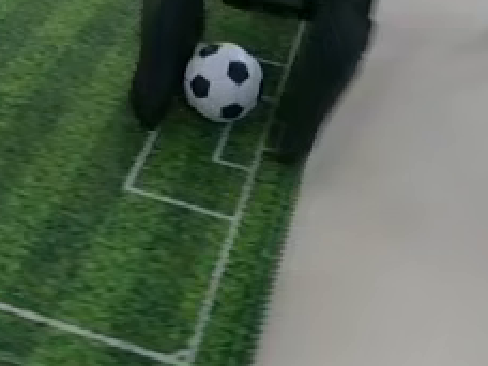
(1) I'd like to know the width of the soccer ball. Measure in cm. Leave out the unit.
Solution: 2.2
